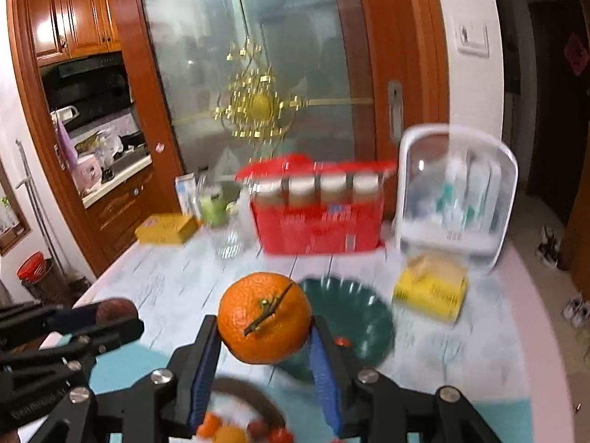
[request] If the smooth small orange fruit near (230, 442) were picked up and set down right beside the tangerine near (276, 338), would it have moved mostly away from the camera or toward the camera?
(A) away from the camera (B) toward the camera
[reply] (B)
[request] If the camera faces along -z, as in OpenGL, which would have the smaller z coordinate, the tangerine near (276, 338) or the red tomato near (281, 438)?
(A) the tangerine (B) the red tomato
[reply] (B)
